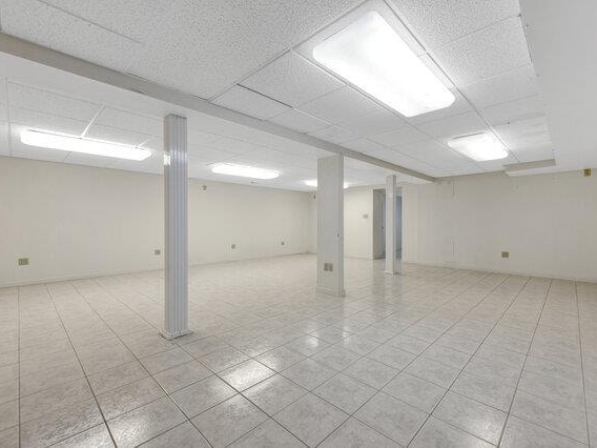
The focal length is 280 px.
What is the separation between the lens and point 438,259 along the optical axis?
7884 mm

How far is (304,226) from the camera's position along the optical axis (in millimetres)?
11310

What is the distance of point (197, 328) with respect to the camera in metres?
3.37

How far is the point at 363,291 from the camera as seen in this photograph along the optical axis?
5.02m

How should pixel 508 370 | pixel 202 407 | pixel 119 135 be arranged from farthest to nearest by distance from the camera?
pixel 119 135, pixel 508 370, pixel 202 407

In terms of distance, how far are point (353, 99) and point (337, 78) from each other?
457mm

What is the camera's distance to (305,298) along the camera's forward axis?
4640 mm

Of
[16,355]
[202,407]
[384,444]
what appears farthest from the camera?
[16,355]

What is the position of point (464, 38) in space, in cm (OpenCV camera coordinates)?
(112, -126, 182)

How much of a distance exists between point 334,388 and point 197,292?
362 centimetres

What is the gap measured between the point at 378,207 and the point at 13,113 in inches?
353

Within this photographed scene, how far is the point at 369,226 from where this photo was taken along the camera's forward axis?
31.3ft

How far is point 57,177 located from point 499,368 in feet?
26.5

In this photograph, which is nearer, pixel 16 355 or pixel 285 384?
pixel 285 384

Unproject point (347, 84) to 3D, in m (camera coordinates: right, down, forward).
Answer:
(0.45, -1.27, 2.48)

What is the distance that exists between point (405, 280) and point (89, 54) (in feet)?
19.9

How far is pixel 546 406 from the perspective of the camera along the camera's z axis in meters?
1.86

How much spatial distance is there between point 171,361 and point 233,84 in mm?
2615

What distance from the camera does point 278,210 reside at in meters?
10.4

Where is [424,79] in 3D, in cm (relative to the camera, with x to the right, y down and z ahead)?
(110, -126, 236)

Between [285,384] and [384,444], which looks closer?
[384,444]

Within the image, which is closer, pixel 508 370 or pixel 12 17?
pixel 12 17

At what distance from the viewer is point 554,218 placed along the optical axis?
19.8 ft
